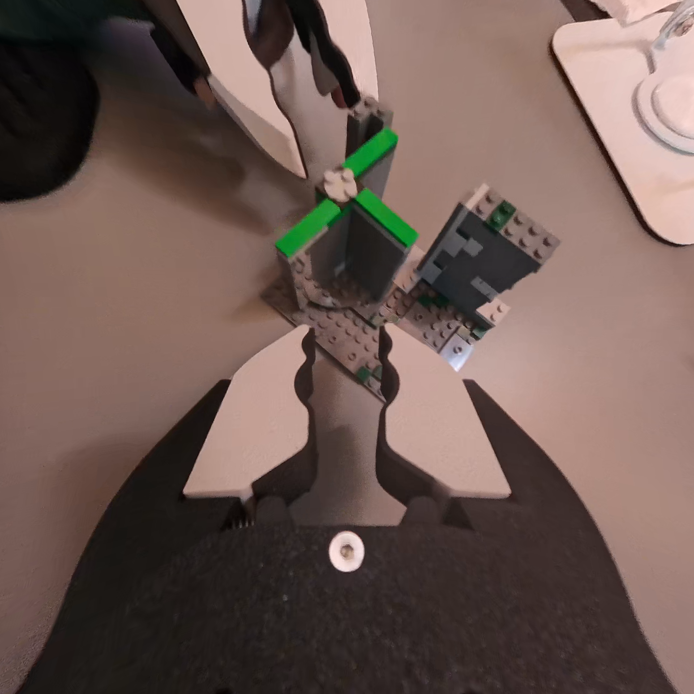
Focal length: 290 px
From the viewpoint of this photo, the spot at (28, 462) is 16.1 cm away.
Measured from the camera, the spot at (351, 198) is 12.8 cm away.
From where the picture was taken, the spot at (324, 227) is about 12.7 cm away.
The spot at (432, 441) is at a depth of 7.3 cm.
